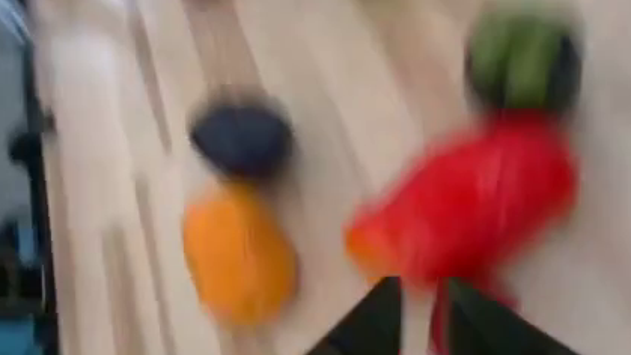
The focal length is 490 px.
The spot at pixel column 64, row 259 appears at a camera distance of forty-two centimetres.
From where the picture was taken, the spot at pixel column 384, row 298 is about nine centimetres away.
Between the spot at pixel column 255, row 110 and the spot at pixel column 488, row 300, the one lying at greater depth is the spot at pixel column 255, row 110.
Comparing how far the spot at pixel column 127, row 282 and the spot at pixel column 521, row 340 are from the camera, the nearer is the spot at pixel column 521, row 340.
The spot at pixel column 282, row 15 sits thirty-nine centimetres from the camera.
